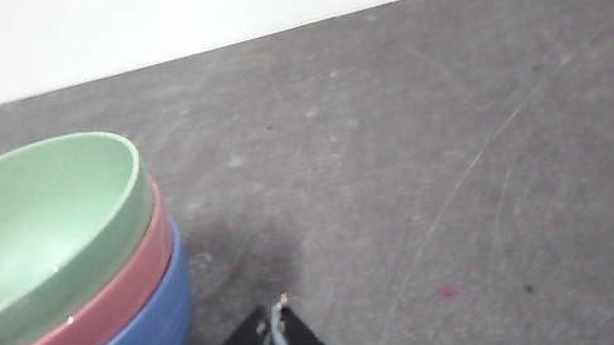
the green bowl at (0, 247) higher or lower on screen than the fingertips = higher
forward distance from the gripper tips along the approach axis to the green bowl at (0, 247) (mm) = 175
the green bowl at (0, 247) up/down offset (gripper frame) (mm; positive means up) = -62
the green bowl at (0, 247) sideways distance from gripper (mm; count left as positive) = +152
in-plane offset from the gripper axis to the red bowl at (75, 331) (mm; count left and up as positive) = (+73, -46)
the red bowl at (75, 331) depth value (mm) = 212
